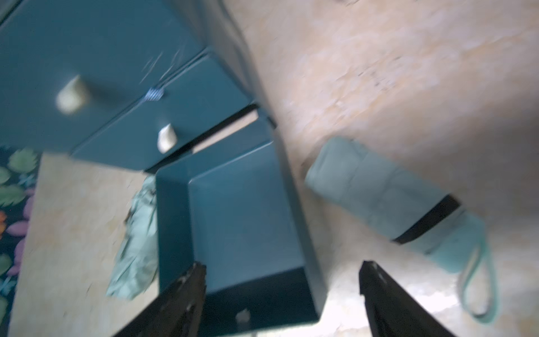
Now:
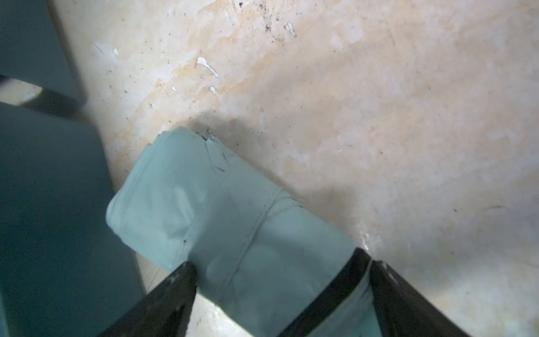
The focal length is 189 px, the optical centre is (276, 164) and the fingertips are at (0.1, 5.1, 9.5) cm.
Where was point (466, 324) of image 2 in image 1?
out of view
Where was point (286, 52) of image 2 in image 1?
[389, 95]
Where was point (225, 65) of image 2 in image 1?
[352, 104]
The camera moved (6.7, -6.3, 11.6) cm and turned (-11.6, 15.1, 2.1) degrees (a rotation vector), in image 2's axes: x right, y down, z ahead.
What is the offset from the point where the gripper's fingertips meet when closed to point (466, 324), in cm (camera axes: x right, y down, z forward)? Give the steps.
Same point in image 1: out of view, so can't triangulate
Estimated depth ≈ 11.0 cm
Right of the camera ≈ 11.1 cm
Down from the camera ≈ 8.7 cm
From the fingertips = (right, down, depth) − fingertips = (11.1, 8.7, 11.0) − (0.1, 5.1, 9.5) = (11.0, 3.6, 1.5) cm
Between the fingers? no
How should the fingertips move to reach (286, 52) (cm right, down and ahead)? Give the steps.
Same point in image 1: (389, 95)
Lens distortion: small
With the camera's turn undone = (389, 95) rotated by (11.6, -15.1, -2.1) degrees = (333, 55)
Shift in x = 333 − 286 = 47 px
Pixels from centre = 333 − 276 = 57 px
Depth = (focal length × move right − pixels from centre × move ahead) / shift = (189 × 6.7 − 57 × 11.6) / 47 = (1266.3 − 661.2) / 47 = 605.1 / 47 = 12.9 cm
Right of the camera ≈ 0.7 cm
Down from the camera ≈ -7.1 cm
From the fingertips = (right, down, depth) − fingertips = (0.7, -7.1, 12.9) − (0.1, 5.1, 9.5) = (0.6, -12.2, 3.4) cm
Between the fingers? no
